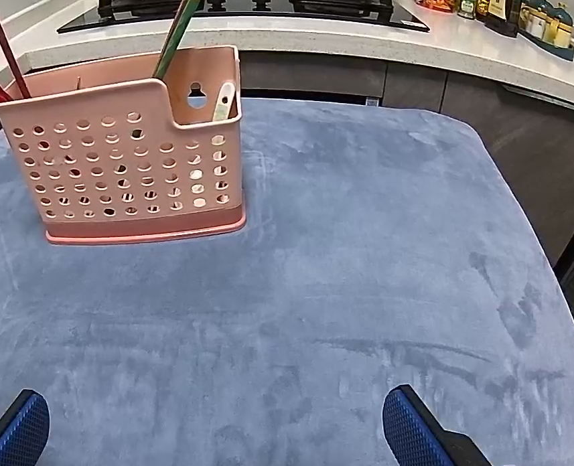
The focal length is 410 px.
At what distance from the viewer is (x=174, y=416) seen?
0.771 ft

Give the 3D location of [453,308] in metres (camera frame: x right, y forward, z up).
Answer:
(0.135, 0.310, -0.057)

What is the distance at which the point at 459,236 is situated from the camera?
14.68 inches

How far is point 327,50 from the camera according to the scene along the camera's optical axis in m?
0.672

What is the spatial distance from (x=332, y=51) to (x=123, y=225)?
1.676 feet

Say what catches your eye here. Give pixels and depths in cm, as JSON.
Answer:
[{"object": "white spoon handle", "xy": [225, 101], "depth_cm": 33.0}]

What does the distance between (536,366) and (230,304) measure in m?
0.249

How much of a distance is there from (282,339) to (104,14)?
0.836 metres

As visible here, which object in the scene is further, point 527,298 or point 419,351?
point 527,298

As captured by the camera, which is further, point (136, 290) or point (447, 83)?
point (447, 83)

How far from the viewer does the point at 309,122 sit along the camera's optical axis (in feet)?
1.649

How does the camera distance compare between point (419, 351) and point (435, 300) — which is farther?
point (435, 300)

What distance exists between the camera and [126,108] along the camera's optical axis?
0.260m

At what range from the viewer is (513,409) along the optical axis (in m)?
0.248

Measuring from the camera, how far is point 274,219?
0.370 metres

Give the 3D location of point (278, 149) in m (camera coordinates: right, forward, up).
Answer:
(-0.008, 0.455, 0.092)

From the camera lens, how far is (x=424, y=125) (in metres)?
0.526

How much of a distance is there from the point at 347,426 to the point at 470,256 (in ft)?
0.656
